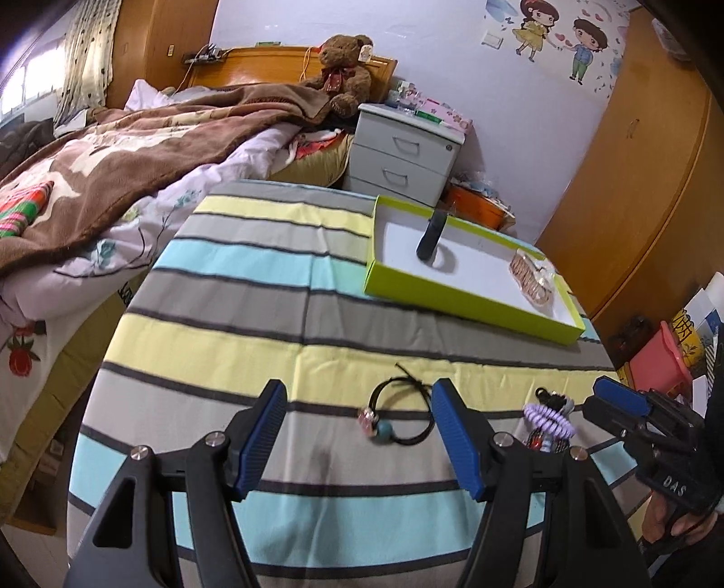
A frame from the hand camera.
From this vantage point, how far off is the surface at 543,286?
28.1 cm
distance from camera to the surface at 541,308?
31.0 cm
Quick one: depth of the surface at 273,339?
19.2 cm
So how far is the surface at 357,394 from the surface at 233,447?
11.5 cm
